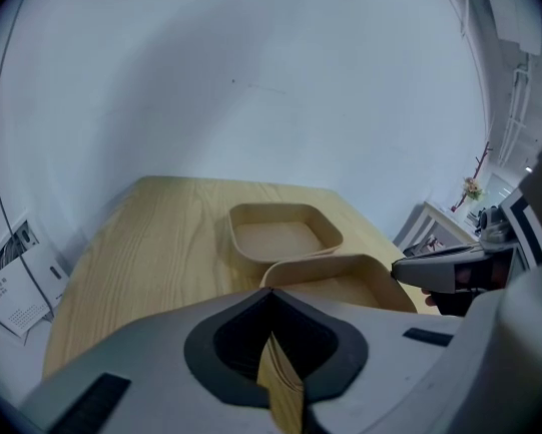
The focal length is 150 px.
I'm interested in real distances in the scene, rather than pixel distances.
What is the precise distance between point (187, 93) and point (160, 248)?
31.7 centimetres

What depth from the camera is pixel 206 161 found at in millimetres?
350

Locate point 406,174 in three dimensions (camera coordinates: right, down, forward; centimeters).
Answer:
(70.4, -21.4, 61.1)

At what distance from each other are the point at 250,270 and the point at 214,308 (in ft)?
0.32

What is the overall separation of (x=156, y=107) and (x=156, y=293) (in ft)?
1.19

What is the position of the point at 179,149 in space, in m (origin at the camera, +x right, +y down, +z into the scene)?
(-0.219, -0.159, 0.312)

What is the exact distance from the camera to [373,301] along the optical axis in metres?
0.16

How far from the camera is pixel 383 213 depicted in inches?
29.18

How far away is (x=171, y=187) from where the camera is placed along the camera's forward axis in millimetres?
301

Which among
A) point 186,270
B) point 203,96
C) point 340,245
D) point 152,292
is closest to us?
point 152,292

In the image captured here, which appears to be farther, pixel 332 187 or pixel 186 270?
pixel 332 187

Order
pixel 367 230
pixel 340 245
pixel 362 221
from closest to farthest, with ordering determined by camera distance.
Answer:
1. pixel 340 245
2. pixel 367 230
3. pixel 362 221

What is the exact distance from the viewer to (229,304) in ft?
0.27

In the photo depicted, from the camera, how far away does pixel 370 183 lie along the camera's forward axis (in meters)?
0.56

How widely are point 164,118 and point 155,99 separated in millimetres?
48

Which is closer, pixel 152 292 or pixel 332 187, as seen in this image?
pixel 152 292

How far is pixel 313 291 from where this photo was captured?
0.542 feet

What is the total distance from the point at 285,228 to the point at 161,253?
0.20m

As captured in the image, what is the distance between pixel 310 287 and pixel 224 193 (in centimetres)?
25.9

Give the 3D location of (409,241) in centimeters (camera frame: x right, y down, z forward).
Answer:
(109.1, 20.2, 94.2)

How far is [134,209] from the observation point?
21.7 centimetres

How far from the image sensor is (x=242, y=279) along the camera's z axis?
0.18m

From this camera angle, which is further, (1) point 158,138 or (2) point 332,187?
(2) point 332,187
